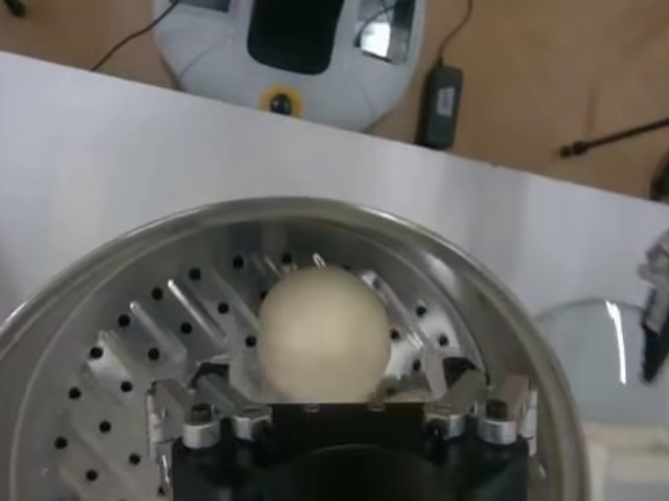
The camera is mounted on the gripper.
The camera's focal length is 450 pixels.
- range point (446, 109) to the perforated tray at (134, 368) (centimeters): 108.5
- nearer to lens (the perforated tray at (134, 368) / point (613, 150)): perforated tray at (134, 368)
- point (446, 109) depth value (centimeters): 115.8
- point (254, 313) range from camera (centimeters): 25.2
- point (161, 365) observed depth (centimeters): 24.1
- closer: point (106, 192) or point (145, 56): point (106, 192)
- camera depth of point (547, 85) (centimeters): 129.1
